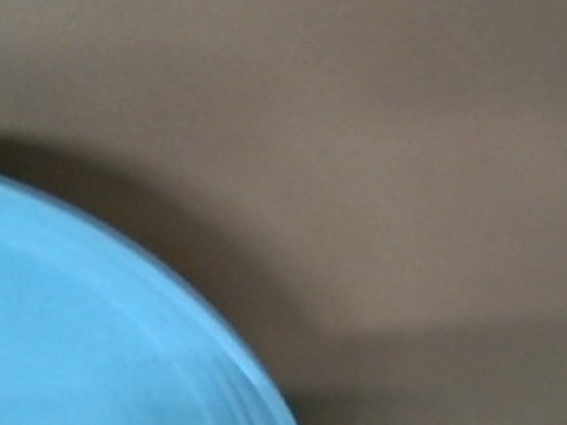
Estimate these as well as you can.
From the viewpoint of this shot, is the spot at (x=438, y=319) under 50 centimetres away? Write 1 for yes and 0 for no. 1
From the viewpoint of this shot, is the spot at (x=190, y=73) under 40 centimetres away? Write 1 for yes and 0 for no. 1
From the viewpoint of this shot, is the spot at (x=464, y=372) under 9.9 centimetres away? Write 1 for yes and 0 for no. 0
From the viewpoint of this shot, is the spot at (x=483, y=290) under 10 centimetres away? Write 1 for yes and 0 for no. 0
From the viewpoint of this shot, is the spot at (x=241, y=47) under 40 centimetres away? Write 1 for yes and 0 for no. 1
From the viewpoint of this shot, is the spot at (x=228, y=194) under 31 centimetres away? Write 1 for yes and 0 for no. 1
